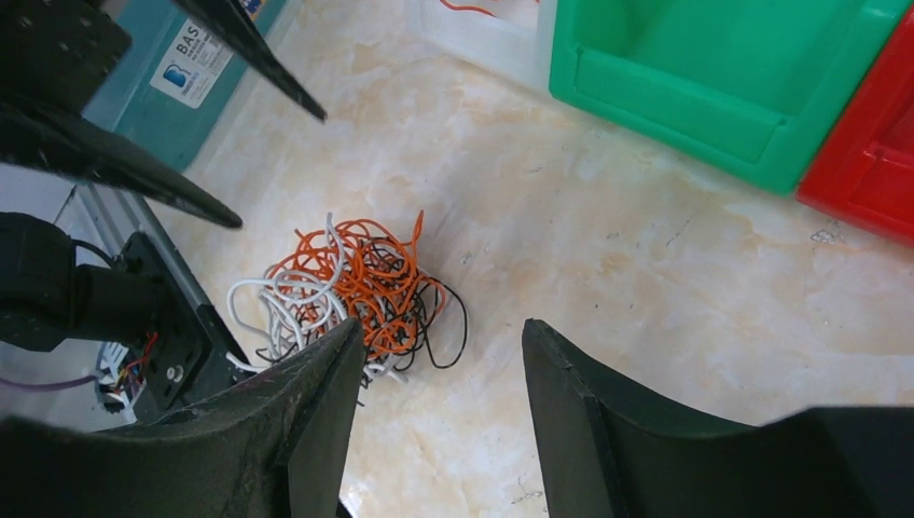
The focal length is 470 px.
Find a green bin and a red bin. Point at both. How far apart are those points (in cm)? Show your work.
Green bin: pixel (728, 76), depth ≈ 22.4 cm
Red bin: pixel (858, 182), depth ≈ 15.7 cm
Gap in the image plane ≈ 6.3 cm
Depth gap = 22.4 − 15.7 = 6.7 cm
Straight-line distance = √(gap in the image plane² + depth gap²) = √(6.3² + 6.7²) = 9.2 cm
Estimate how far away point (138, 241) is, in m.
0.470
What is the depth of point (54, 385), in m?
0.494
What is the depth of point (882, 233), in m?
0.162
